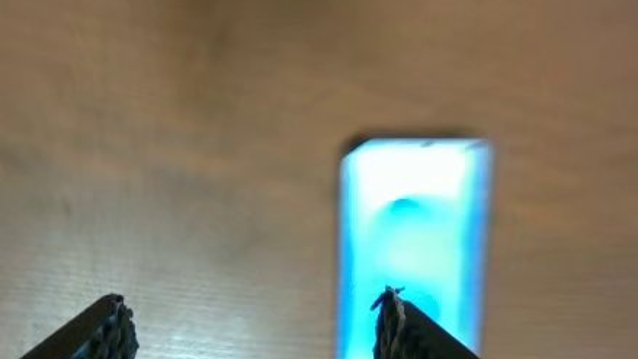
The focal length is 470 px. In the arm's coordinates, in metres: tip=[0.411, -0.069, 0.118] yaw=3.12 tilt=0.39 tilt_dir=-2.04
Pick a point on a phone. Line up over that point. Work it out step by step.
Phone: at (416, 180)
Where the gripper would land: (209, 201)
Gap right in the image ≈ 0.103 m
Gap up in the image ≈ 0.009 m
Image right, in the arm's axes = (cos(yaw), sin(yaw)) = (cos(3.12), sin(3.12)) = (-1.000, 0.022)
Image up, in the arm's axes = (-sin(yaw), cos(yaw)) = (-0.022, -1.000)
Move = gap right · image right + gap up · image up = 0.103 · (-1.000, 0.022) + 0.009 · (-0.022, -1.000) = (-0.103, -0.007) m
New position = tip + move = (0.411, -0.069) + (-0.103, -0.007) = (0.308, -0.076) m
Distance to move = √((-0.103)² + (-0.007)²) = 0.103 m
Lined up already (within 0.02 m)? 0.103 ≥ 0.02, so no
